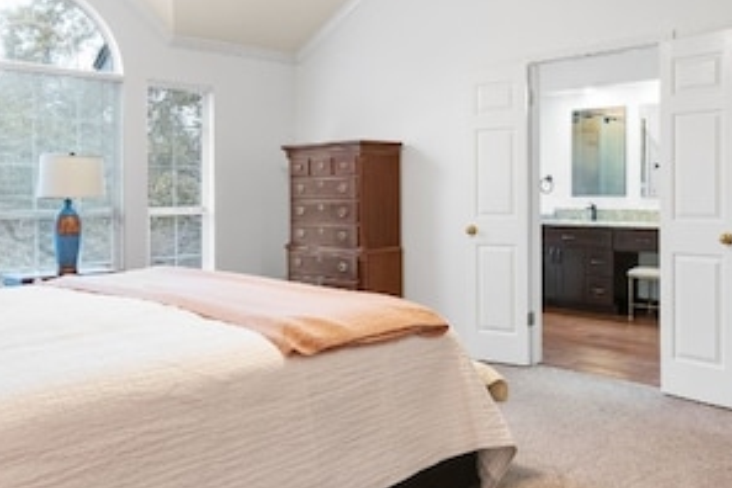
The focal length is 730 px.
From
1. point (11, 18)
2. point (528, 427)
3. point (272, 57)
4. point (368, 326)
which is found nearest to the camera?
point (368, 326)

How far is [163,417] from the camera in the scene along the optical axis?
1.62 m

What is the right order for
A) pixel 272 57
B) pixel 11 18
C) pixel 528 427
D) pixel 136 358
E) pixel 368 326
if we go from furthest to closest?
pixel 272 57 → pixel 11 18 → pixel 528 427 → pixel 368 326 → pixel 136 358

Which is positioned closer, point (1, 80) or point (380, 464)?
point (380, 464)

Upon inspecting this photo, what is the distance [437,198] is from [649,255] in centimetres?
227

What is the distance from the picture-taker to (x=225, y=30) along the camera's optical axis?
5557mm

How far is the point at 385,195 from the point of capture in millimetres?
5420

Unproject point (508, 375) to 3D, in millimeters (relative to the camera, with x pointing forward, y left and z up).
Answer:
(4587, -907, -813)

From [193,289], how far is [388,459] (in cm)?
108

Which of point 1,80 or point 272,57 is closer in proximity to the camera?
point 1,80

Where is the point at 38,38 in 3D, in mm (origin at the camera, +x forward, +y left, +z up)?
(4910, 2201, 1402)

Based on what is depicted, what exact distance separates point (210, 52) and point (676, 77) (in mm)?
3499

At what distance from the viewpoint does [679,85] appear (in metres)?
3.91

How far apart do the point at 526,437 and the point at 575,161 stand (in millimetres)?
4331

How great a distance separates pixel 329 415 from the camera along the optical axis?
6.30ft

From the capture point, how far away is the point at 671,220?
4021 mm

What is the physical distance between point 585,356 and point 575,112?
10.0ft

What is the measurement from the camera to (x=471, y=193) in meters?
5.05

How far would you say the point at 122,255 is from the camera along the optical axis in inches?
210

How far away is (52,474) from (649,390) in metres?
3.50

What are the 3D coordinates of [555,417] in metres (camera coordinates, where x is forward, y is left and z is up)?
(3.68, -0.96, -0.86)

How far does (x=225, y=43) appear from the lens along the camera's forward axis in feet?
18.8
